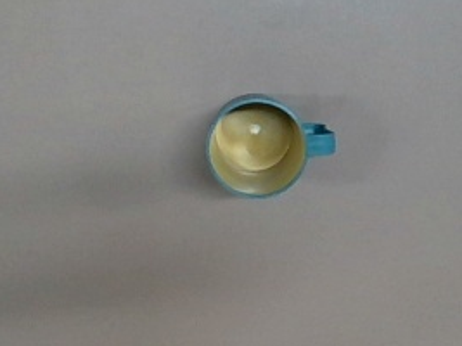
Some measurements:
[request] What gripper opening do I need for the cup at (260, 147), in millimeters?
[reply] approximately 94mm
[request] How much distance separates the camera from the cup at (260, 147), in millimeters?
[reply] approximately 620mm
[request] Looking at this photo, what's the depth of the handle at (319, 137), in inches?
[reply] approximately 23.6in
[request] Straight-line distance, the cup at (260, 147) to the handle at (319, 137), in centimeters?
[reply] approximately 5.6cm
